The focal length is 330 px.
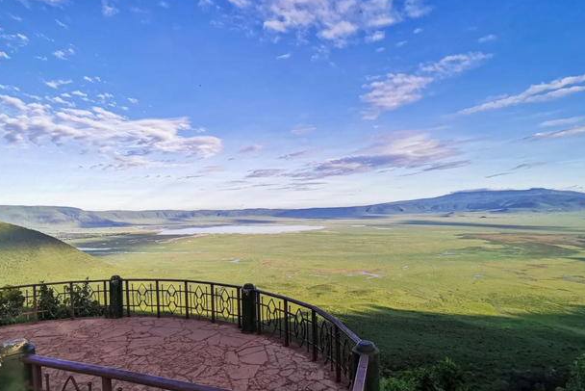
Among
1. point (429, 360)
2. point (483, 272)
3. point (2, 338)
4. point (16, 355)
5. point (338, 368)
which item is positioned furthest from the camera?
point (483, 272)

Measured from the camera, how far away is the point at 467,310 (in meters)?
49.9

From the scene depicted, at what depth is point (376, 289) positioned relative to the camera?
59.9m

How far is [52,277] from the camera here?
46.6 m

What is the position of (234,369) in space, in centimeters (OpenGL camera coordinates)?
(-109, -321, -604)

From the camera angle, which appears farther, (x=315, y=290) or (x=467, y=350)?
(x=315, y=290)

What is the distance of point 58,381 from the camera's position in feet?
18.0

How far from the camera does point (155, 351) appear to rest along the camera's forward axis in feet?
22.1

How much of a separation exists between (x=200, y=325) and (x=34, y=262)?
5339 cm

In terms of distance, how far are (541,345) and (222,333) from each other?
1675 inches

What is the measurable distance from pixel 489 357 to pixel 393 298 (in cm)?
2095

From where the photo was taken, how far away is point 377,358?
3.85 metres

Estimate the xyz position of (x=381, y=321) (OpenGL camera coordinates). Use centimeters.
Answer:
(1075, -1551, -4155)

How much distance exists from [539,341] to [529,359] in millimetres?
7167

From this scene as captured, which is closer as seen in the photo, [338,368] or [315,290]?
[338,368]

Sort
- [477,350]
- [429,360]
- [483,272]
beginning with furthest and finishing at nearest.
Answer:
[483,272] → [477,350] → [429,360]

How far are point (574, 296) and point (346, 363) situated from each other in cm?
7128

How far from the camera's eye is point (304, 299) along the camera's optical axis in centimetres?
4945

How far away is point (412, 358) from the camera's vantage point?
1190 inches

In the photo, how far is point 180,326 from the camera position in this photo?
829 centimetres

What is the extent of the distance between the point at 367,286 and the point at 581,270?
180 ft

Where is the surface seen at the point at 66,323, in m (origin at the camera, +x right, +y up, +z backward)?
(-6.08, -3.45, -8.48)

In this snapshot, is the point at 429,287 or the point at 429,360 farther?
the point at 429,287
